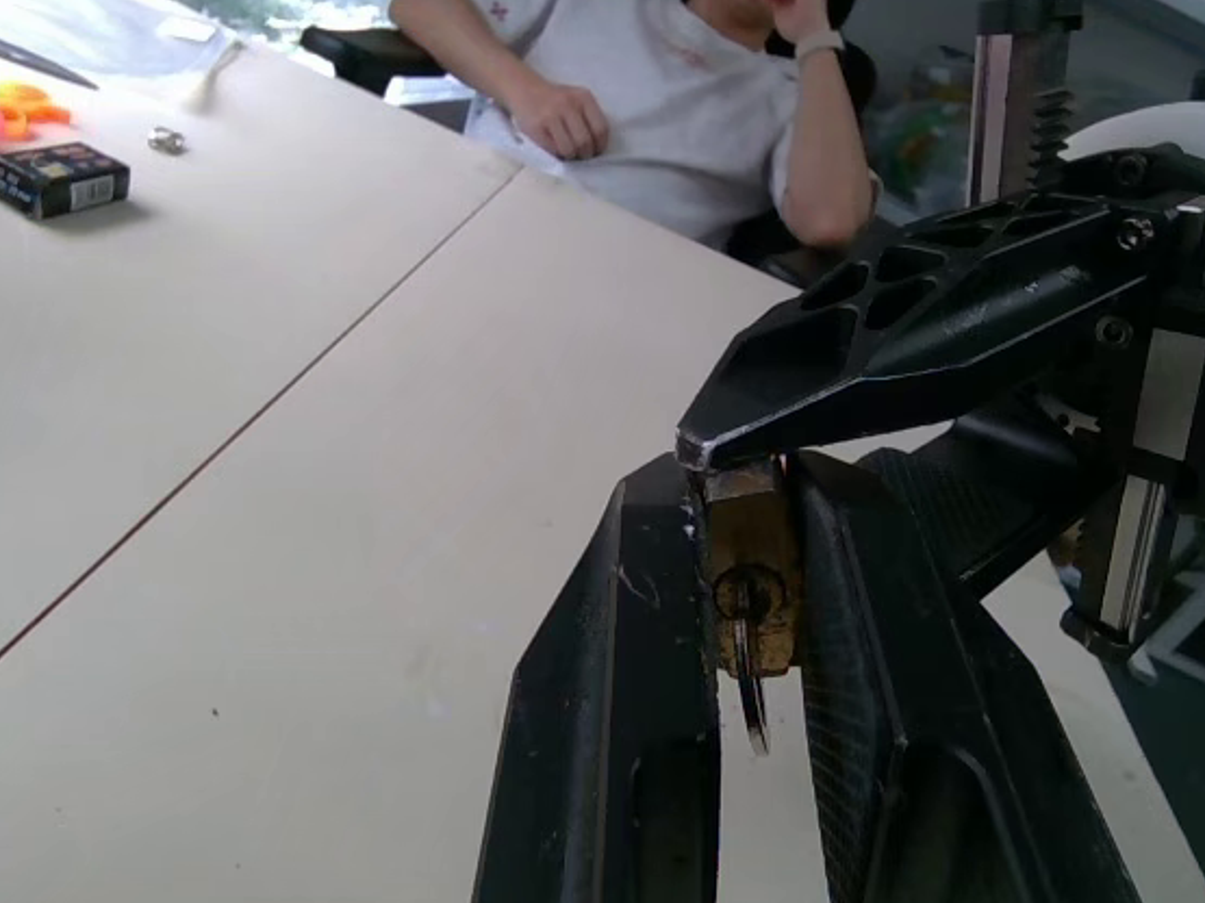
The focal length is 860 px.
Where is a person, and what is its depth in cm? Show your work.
Position in the image: (685, 64)
Edge pixels: (453, 75), (844, 67)
Apparent size = √((844 - 453)² + (75 - 67)²) = 391 px
Physical size ≈ 45.1 cm
Distance = focal length · physical size / apparent size = 860 · 45.1 / 391 = 99.2 cm
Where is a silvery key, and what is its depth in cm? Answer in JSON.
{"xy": [745, 687], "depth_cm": 9.3}
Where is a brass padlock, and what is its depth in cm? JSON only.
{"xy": [750, 550], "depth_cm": 8.8}
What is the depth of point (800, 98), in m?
1.003
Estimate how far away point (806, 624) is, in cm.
8.5
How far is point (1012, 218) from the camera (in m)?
0.118
